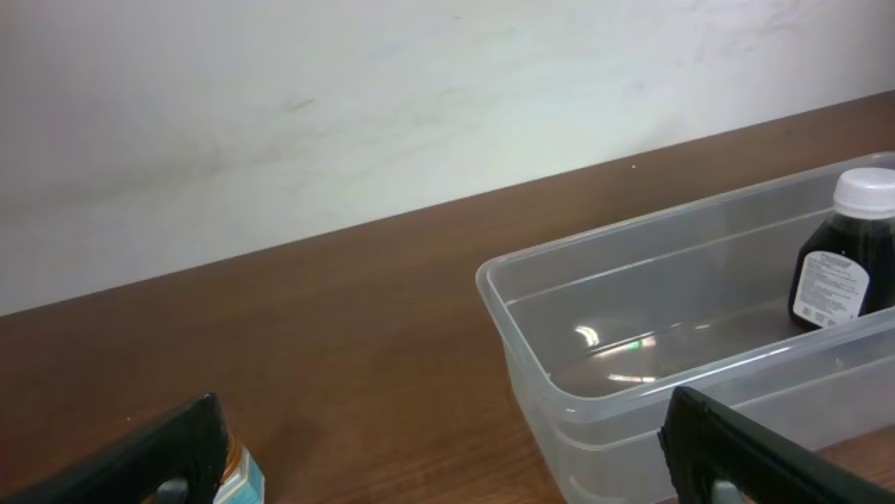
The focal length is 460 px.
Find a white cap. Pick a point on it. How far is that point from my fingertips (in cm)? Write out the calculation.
Where the fingertips would meet: pixel (444, 413), depth ≈ 9.5 cm
White cap: pixel (864, 186), depth ≈ 25.8 cm
Ahead = object depth - fingertip depth = 25.8 - 9.5 = 16.3 cm
Right of the fingertips ≈ 24.0 cm
Down from the fingertips ≈ -7.2 cm
Total distance = √(ahead² + right² + down²) = √(16.3² + 24.0² + (-7.2)²) = 29.9 cm
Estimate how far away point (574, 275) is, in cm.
30.8
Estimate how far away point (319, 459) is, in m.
0.300
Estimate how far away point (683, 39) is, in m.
0.599
